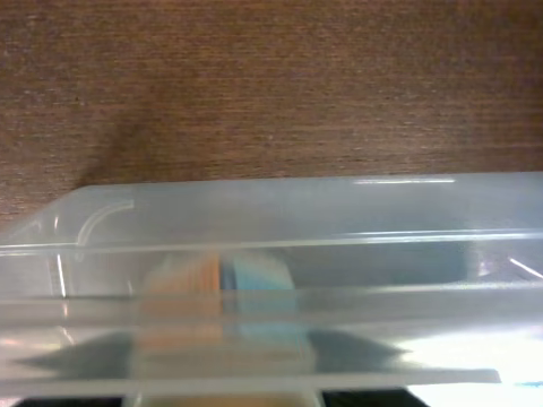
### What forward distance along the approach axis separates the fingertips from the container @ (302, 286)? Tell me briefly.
42 mm in the pointing direction.

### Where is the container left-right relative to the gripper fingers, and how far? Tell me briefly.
That's 31 mm right.

